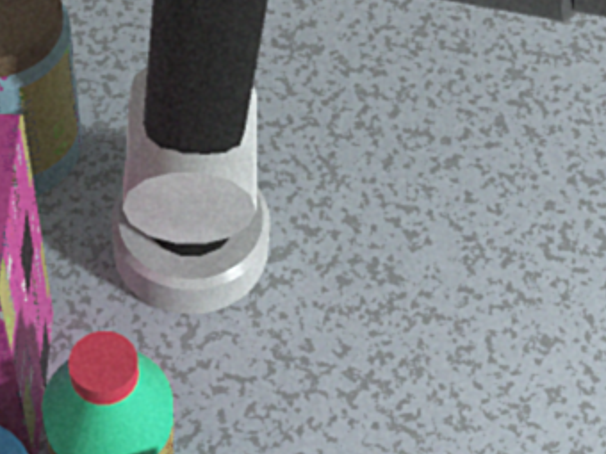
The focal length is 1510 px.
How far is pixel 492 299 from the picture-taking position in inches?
33.51

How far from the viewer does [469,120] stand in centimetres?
91.7

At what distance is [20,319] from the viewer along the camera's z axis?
693 mm

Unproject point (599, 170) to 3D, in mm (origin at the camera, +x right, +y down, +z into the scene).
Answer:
(178, -34, 904)

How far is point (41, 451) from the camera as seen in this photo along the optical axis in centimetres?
78.5

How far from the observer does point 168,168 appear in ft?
2.389

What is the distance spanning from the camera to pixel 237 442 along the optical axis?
0.795 m

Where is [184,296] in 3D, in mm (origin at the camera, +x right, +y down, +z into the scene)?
(-64, 37, 813)

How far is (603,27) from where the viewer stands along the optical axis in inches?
37.93

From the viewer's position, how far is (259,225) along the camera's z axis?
0.826 metres

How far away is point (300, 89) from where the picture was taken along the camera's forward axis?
3.022 ft
